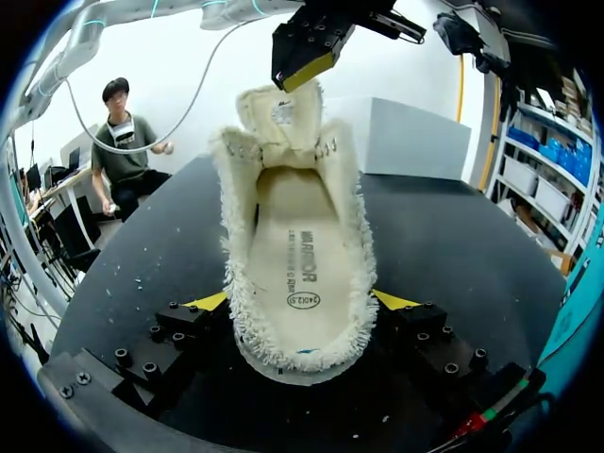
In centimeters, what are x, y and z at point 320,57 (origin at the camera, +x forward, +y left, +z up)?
(9.0, -1.1, 10.1)

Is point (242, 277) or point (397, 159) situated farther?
point (397, 159)

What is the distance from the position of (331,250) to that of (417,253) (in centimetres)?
9.4

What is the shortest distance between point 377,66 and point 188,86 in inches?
56.75

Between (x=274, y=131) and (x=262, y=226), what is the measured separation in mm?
84

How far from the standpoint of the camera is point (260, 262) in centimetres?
12.5

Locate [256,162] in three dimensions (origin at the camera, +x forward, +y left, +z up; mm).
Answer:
(165, 40, 53)

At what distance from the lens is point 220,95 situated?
3.896 feet

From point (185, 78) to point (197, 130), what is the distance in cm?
46.6

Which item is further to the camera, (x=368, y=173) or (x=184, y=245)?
(x=368, y=173)

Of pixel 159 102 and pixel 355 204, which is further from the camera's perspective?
pixel 159 102

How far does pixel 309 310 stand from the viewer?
0.095 metres

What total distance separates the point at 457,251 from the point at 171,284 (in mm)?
271

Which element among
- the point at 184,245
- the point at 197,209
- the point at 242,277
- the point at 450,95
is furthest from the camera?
the point at 450,95

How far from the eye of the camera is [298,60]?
9.3 centimetres

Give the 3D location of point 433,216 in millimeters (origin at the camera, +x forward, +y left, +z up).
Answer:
(223, -174, 9)

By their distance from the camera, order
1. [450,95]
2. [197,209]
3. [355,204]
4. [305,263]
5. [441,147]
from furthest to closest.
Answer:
[450,95] > [441,147] > [197,209] > [305,263] > [355,204]

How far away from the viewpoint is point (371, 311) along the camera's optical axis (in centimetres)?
7.3

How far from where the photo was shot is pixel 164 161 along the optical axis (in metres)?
1.391

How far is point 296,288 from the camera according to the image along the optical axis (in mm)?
108

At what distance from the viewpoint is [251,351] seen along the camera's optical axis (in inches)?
2.64

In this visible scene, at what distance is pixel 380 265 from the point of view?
0.153 metres

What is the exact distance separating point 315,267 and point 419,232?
0.460ft
